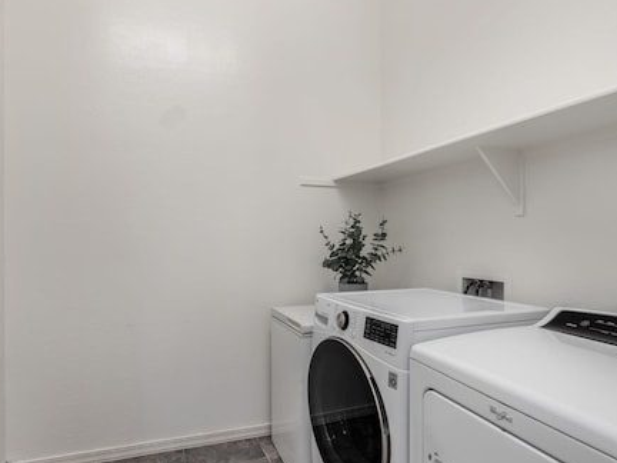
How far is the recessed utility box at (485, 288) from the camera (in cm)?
166.7
